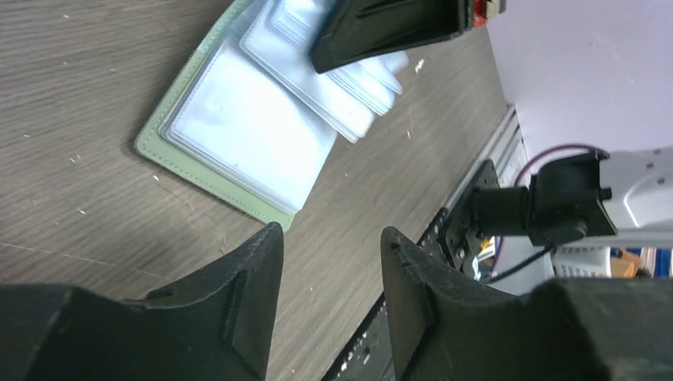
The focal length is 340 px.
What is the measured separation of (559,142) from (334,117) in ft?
1.98

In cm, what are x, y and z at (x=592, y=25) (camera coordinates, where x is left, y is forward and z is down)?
(-39.3, 52.0, -25.7)

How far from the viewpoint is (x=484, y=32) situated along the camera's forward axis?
563mm

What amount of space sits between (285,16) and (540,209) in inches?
12.75

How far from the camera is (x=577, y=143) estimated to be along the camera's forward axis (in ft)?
2.03

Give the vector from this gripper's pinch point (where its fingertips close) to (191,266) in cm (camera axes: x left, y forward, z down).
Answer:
(7.4, 3.0, 2.1)

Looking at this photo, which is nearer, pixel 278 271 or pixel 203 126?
pixel 278 271

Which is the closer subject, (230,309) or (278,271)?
(230,309)

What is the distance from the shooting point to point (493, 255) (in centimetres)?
48.2

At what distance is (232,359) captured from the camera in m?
0.08

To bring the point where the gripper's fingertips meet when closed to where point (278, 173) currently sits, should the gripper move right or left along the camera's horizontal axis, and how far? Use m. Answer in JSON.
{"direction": "left", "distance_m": 0.032}

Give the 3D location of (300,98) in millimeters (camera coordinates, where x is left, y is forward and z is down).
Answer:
(21, 198, -55)

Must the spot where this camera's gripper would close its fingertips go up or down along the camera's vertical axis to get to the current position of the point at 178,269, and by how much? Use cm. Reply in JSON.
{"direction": "down", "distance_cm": 2.1}

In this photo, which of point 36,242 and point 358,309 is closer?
point 36,242

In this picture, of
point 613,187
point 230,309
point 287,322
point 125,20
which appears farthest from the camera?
point 613,187

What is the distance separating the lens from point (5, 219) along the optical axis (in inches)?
5.09

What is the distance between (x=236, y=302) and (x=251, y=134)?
0.413ft

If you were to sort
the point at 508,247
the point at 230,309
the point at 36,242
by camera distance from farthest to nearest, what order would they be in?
1. the point at 508,247
2. the point at 36,242
3. the point at 230,309

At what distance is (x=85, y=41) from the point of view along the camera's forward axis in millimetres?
153

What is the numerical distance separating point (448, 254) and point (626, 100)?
1.431 ft

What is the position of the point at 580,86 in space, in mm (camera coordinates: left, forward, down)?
(-411, 571, -180)

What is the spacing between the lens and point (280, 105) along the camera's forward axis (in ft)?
0.65

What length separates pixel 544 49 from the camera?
1.864 ft

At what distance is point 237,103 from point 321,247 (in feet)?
0.39

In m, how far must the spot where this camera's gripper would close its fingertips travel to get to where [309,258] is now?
0.10

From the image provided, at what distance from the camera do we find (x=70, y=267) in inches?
5.60

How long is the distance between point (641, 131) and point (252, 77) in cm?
66.1
